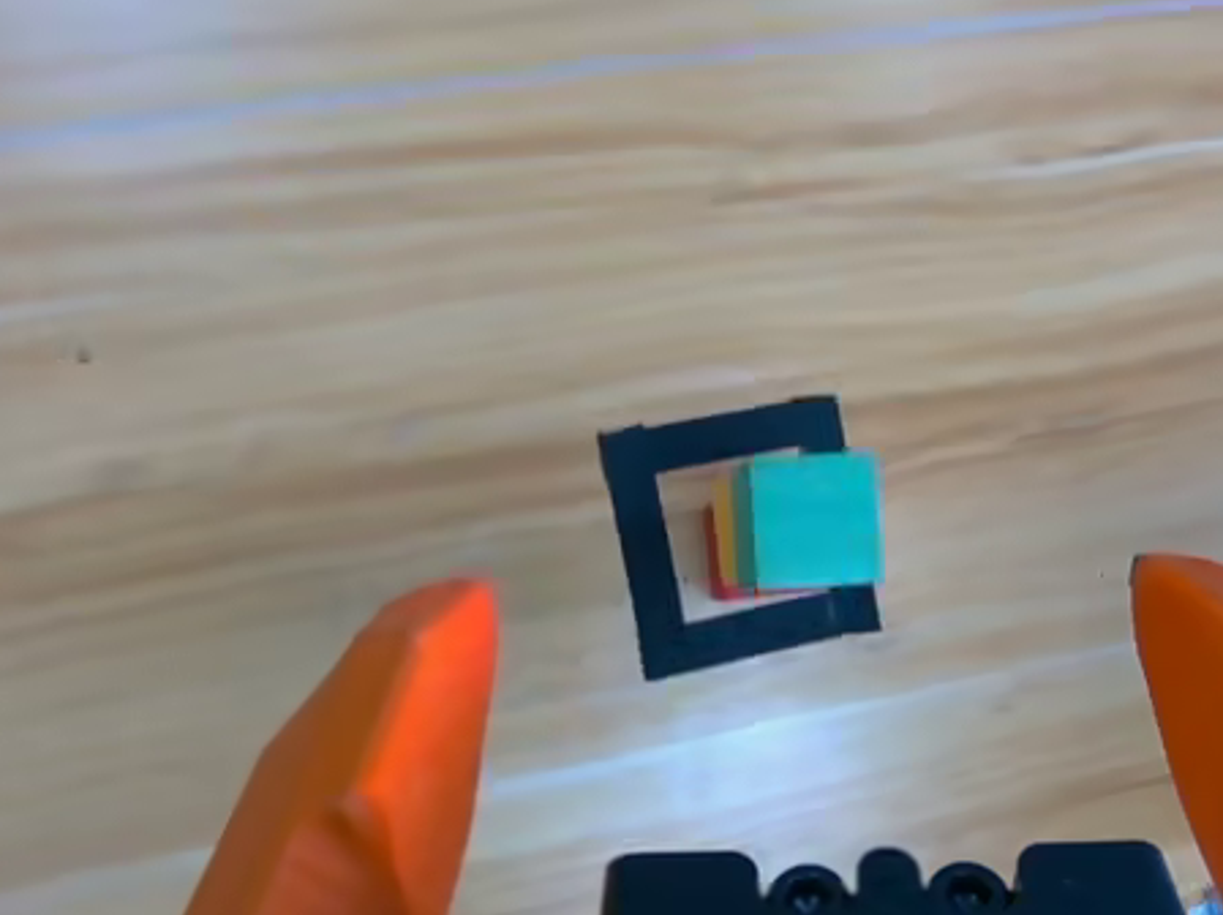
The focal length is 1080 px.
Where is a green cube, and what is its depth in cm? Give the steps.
Pixel: (818, 518)
Edges: (738, 525), (879, 518)
Size in pixels = √((879 - 738)² + (525 - 518)²) = 141 px
True size ≈ 4.7 cm
Depth = focal length · true size / size in pixels = 1080 · 4.7 / 141 = 36.0 cm
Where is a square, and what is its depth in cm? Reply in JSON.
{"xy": [633, 548], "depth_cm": 43.9}
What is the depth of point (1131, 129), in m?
0.487
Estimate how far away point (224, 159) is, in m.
0.424
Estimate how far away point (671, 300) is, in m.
0.448
